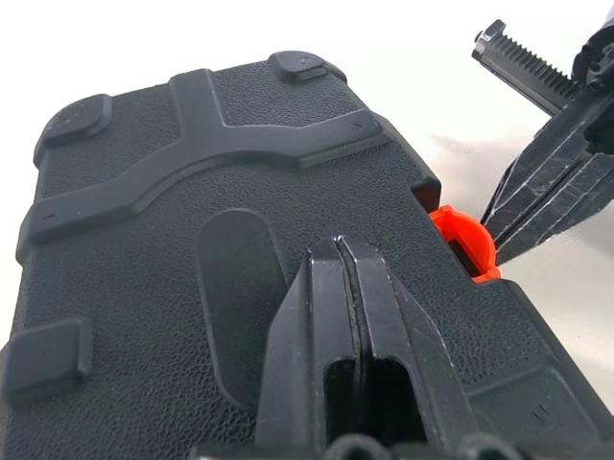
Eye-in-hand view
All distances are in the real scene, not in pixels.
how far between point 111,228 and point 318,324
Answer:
Approx. 8.1 centimetres
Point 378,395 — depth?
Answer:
Approx. 6.1 centimetres
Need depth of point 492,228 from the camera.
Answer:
Approx. 12.6 centimetres
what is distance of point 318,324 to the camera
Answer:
Approx. 6.3 centimetres
